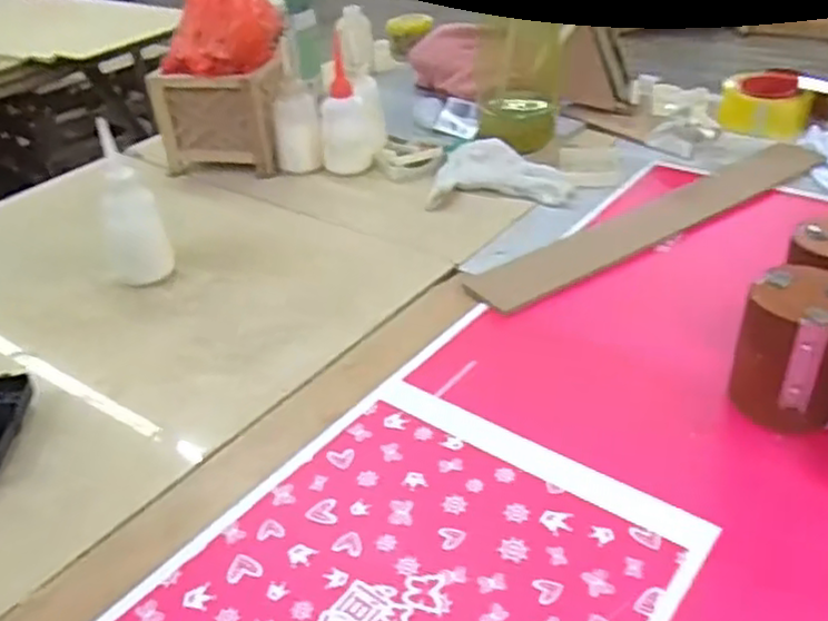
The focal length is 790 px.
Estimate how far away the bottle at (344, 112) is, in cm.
100.4
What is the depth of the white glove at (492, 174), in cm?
95.4
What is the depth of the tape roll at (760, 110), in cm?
105.0
